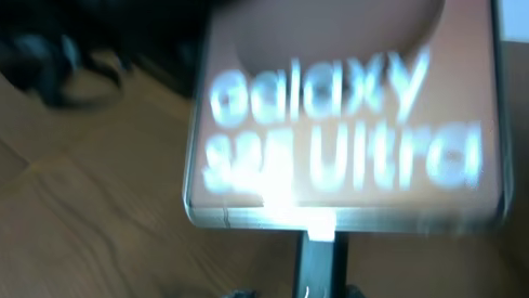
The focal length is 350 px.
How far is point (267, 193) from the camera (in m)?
0.09
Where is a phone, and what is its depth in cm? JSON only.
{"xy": [349, 139], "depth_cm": 8.0}
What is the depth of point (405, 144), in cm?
7.5
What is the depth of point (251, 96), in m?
0.09
